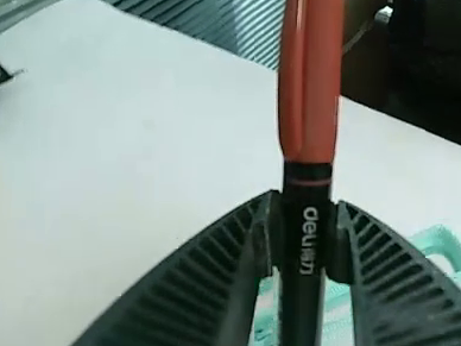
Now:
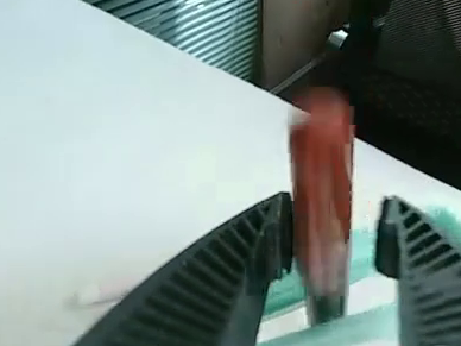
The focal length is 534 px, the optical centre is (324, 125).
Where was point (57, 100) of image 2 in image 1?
[153, 119]
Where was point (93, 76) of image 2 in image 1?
[177, 93]
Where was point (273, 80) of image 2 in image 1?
hidden
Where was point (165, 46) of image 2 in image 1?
[232, 55]
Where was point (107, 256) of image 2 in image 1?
hidden
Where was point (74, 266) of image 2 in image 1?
hidden
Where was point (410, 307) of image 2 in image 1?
on the gripper
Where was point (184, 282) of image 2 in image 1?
on the gripper
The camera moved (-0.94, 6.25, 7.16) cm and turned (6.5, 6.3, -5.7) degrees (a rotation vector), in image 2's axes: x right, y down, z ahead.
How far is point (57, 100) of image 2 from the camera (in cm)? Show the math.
Same point in image 1: (153, 119)
Lens distortion: small
Without the rotation = (153, 119) rotated by (-6.5, -6.3, 5.7) degrees = (83, 160)
Shift in y = 160 - 100 = 60 px
Pixels from centre = 160 - 125 = 35 px
Depth = (focal length · move down - pixels from centre · move ahead) / shift = (534 · 6.25 - 35 · 7.16) / 60 = (3337.5 - 250.6) / 60 = 3086.9 / 60 = 51.4 cm
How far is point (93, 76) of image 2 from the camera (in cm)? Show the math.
Same point in image 1: (177, 93)
Lens distortion: small
Without the rotation = (177, 93) rotated by (-6.5, -6.3, 5.7) degrees = (113, 136)
Shift in y = 136 - 76 = 60 px
Pixels from centre = 136 - 125 = 11 px
Depth = (focal length · move down - pixels from centre · move ahead) / shift = (534 · 6.25 - 11 · 7.16) / 60 = (3337.5 - 78.76) / 60 = 3258.74 / 60 = 54.3 cm
